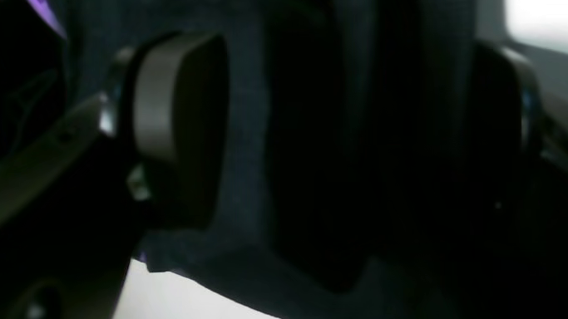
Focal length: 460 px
Let me know the depth of the T-shirt @ [302, 17]. [metres] Answer: roughly 0.107 meters
Let me know the depth of the surface at [560, 92]. [metres] Answer: roughly 0.082 meters
Let me know the depth of the surface at [551, 71]. [metres] Answer: roughly 0.083 meters
Let me know the depth of the surface at [466, 0]. [metres] Answer: roughly 0.083 meters
Let me know the depth of the surface at [466, 33]. [metres] Answer: roughly 0.084 meters
Let me know the depth of the surface at [182, 296]. [metres] Answer: roughly 0.291 meters
I need to know if the surface at [159, 85] is closer than 0.038 meters to the camera. Answer: no
How far does the surface at [149, 63] lie from the point of view of this shot in metres? Answer: roughly 0.083 meters
